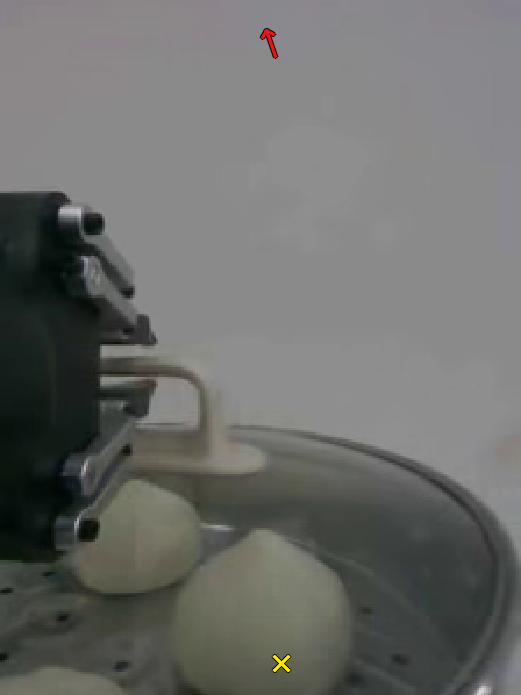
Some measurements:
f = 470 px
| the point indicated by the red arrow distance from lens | 48.5 centimeters |
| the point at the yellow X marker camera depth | 18.2 centimeters |
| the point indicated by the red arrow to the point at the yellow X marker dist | 55.0 centimeters |
